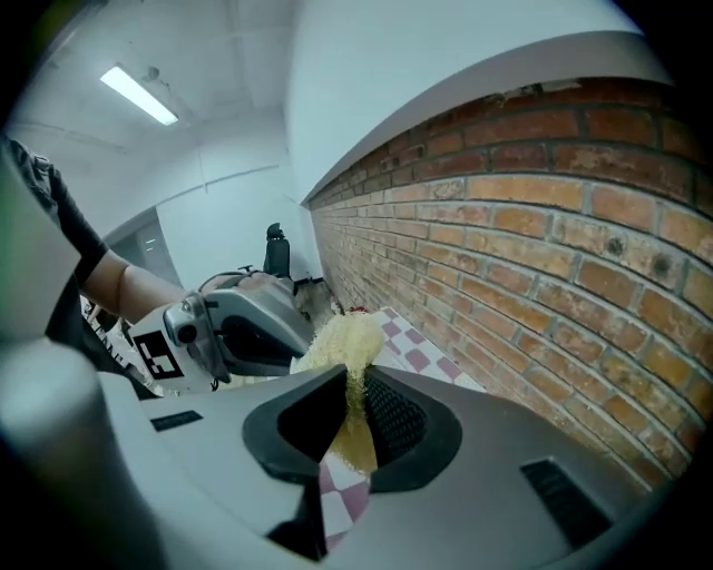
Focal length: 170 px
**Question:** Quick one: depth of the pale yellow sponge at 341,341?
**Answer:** 4.3 inches

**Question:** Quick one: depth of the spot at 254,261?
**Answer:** 103.6 inches

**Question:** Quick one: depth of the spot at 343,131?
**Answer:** 18.3 inches

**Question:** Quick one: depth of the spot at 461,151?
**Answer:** 11.0 inches

